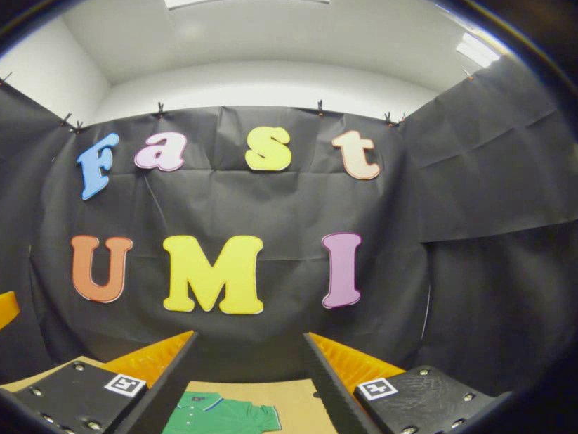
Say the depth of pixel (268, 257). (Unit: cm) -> Approximately 76.6 centimeters.
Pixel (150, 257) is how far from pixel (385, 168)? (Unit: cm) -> Approximately 109.7 centimeters.
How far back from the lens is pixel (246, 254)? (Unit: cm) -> Approximately 75.7 centimeters.
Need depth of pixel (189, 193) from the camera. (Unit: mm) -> Approximately 796 millimeters.
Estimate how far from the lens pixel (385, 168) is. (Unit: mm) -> Approximately 988 millimeters.
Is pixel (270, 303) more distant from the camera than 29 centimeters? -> Yes.
